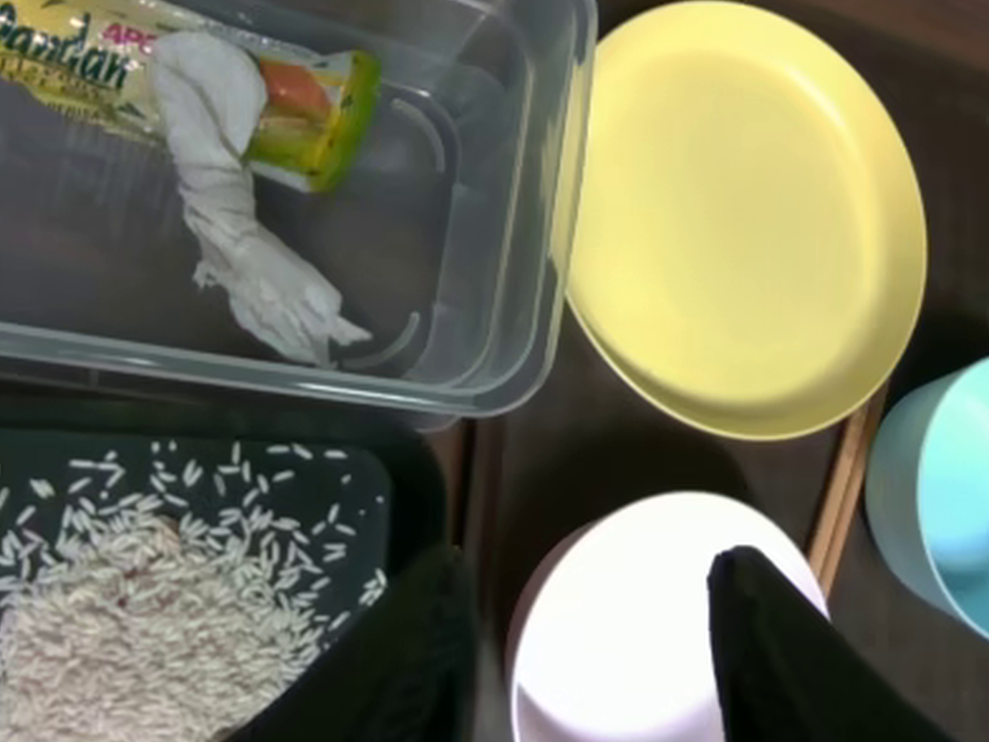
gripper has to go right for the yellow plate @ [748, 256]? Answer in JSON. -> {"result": true}
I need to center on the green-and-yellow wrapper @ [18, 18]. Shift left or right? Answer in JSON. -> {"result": "left"}
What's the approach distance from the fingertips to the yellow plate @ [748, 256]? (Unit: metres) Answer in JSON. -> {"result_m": 0.260}
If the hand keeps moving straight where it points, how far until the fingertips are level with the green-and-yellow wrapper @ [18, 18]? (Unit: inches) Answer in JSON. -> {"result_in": 7.5}
